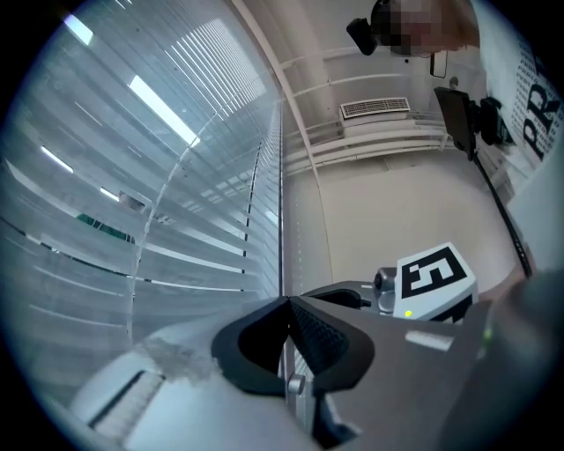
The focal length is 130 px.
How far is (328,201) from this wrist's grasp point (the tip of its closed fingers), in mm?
1895

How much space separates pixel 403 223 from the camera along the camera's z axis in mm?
1320

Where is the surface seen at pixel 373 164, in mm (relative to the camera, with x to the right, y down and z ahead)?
(1446, -1028, 1809)

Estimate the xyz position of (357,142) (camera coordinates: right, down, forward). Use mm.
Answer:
(936, -1094, 1409)

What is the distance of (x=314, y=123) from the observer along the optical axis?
167.4 cm

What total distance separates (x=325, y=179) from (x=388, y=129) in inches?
46.07

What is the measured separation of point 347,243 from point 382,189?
37.63 inches

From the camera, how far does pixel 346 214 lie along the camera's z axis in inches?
65.39

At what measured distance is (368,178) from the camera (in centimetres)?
174.3

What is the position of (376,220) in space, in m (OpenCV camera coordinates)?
(1.161, -0.083, 1.475)

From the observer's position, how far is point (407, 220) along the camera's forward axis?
130.6cm

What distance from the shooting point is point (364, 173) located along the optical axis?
70.92 inches

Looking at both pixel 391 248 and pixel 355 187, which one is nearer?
pixel 391 248

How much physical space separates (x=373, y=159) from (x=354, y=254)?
1.645 m

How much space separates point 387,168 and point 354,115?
99.9cm

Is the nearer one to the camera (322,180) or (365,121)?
(365,121)

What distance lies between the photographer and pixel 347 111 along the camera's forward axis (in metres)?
1.183

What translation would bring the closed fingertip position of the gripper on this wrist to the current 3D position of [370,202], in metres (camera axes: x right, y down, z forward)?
(1.154, -0.392, 1.484)

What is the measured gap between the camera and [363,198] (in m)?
1.658

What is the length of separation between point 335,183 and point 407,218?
1125 mm

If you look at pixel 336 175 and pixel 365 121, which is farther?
pixel 336 175

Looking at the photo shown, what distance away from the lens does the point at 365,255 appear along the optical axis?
1372 mm

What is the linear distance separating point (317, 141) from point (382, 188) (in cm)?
121.7

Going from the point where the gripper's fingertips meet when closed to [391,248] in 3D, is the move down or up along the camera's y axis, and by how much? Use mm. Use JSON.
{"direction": "down", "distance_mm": 197}
